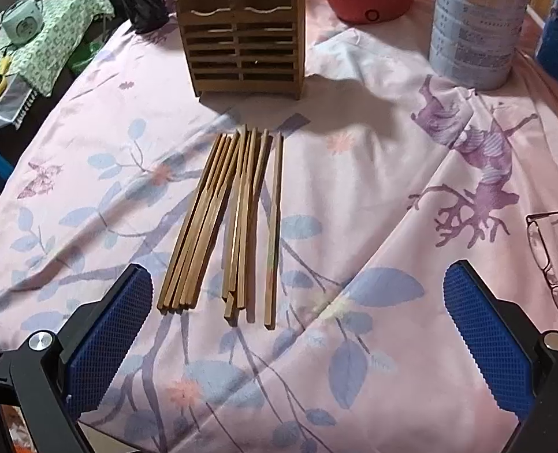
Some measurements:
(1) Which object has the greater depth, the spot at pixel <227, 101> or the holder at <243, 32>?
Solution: The spot at pixel <227, 101>
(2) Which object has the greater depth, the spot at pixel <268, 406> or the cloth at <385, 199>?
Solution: The cloth at <385, 199>
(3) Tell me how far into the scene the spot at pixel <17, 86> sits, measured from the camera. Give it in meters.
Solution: 1.205 meters
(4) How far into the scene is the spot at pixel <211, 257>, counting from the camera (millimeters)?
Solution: 321 millimeters
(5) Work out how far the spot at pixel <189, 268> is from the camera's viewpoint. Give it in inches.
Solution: 12.4 inches
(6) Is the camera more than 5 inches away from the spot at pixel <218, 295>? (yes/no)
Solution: Yes
